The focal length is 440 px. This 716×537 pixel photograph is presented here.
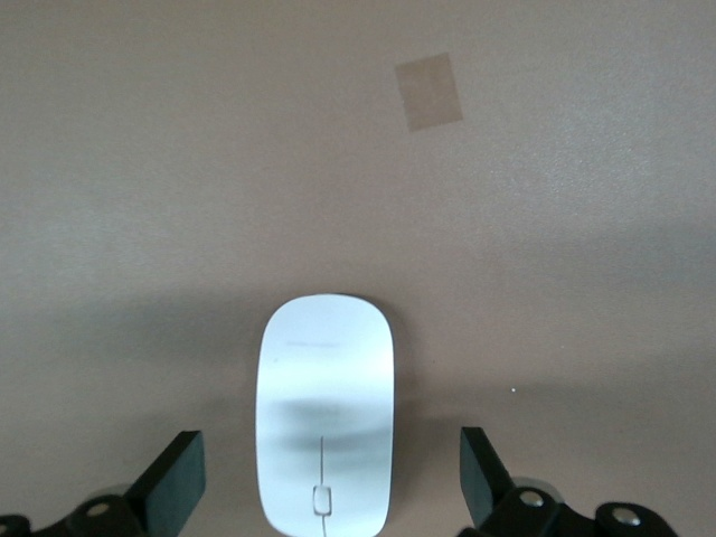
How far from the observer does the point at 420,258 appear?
0.637 ft

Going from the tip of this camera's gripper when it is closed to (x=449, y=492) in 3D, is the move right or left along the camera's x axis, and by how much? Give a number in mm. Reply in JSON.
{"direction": "right", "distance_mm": 51}

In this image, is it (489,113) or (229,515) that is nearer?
(489,113)

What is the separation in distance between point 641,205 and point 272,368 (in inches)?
6.83

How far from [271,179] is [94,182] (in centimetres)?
8.5

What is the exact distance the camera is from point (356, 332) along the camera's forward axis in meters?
0.187

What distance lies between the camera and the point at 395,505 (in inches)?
8.05

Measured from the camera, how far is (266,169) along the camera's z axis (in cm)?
19.6

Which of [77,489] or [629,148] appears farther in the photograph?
[77,489]

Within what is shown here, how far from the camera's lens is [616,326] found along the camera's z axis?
0.624 ft

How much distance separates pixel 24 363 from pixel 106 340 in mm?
45

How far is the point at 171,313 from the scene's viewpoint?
20.4 cm

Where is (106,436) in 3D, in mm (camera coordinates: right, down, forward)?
(-125, 80, 211)

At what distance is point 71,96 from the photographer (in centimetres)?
19.9

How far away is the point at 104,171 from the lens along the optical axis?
0.201m

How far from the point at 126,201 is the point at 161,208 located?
17 millimetres

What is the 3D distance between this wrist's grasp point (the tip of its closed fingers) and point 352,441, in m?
0.022

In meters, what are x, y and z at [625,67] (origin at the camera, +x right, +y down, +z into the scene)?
(0.112, -0.087, 0.182)

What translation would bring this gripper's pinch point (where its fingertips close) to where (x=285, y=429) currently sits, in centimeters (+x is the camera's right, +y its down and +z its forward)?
(-2.2, 0.4, 1.9)

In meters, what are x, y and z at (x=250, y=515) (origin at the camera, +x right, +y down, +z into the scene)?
(-0.054, 0.118, 0.210)

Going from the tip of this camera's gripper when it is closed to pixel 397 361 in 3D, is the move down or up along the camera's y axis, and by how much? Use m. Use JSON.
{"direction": "up", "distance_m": 0.022}

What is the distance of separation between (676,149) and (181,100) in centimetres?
21.8

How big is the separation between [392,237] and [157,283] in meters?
0.112

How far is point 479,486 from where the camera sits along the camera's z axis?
12.3cm
